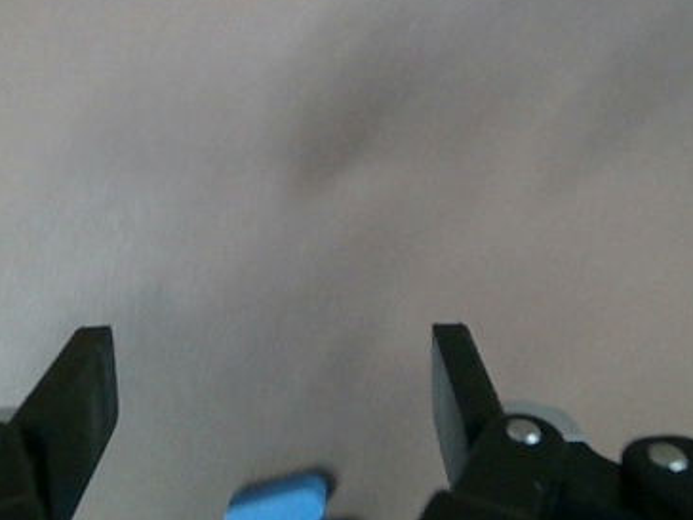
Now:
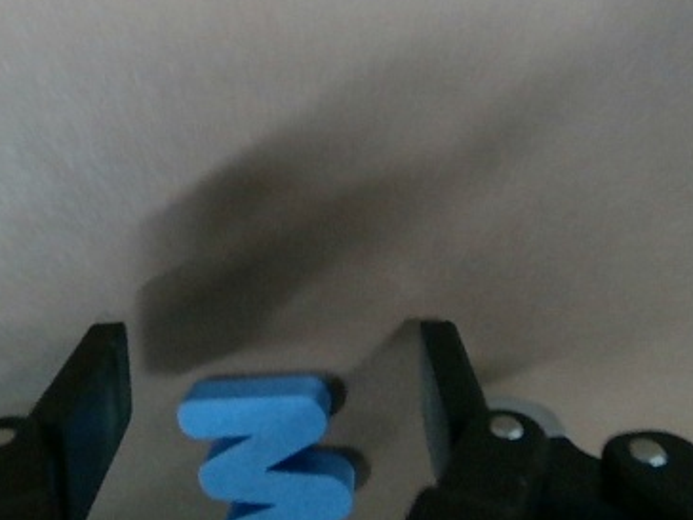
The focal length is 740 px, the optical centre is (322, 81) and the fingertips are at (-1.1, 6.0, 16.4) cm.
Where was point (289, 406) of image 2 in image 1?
[298, 499]
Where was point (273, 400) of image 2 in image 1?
[287, 496]
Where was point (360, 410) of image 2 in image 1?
[359, 489]
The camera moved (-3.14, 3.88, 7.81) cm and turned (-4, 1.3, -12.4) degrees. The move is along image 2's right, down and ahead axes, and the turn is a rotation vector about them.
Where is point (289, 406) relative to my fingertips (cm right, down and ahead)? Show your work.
In image 1: (298, 499)
Lens distortion: small
Without the rotation = (298, 499) rotated by (4, -1.3, 12.4) degrees = (202, 419)
Shift in x = 202 - 289 = -87 px
Pixels from centre = 202 - 322 = -120 px
Depth = (focal length · move right - pixels from centre · move ahead) / shift = (740 · (-3.14) - (-120) · 7.81) / (-87) = (-2323.6 - (-937.2)) / (-87) = -1386.4 / (-87) = 15.9 cm
Right of the camera = (x - centre x) · depth / focal length = (289 - 322) · 15.9 / 740 = -0.7 cm
Down from the camera = (y - centre y) · depth / focal length = (406 - 81) · 15.9 / 740 = 7.0 cm
Offset = (right, down, depth) - fingertips = (-0.7, 7.0, 15.9) - (-1.1, 6.0, 16.4) = (0.4, 1.0, -0.5) cm
Between the fingers? maybe
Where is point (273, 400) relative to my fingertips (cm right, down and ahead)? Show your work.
In image 1: (287, 496)
Lens distortion: small
Without the rotation = (287, 496) rotated by (4, -1.3, 12.4) degrees = (192, 414)
Shift in x = 192 - 273 = -81 px
Pixels from centre = 192 - 322 = -130 px
Depth = (focal length · move right - pixels from centre · move ahead) / shift = (740 · (-3.14) - (-130) · 7.81) / (-81) = (-2323.6 - (-1015.3)) / (-81) = -1308.3 / (-81) = 16.2 cm
Right of the camera = (x - centre x) · depth / focal length = (273 - 322) · 16.2 / 740 = -1.1 cm
Down from the camera = (y - centre y) · depth / focal length = (400 - 81) · 16.2 / 740 = 7.0 cm
Offset = (right, down, depth) - fingertips = (-1.1, 7.0, 16.2) - (-1.1, 6.0, 16.4) = (0.0, 1.0, -0.2) cm
Between the fingers? yes
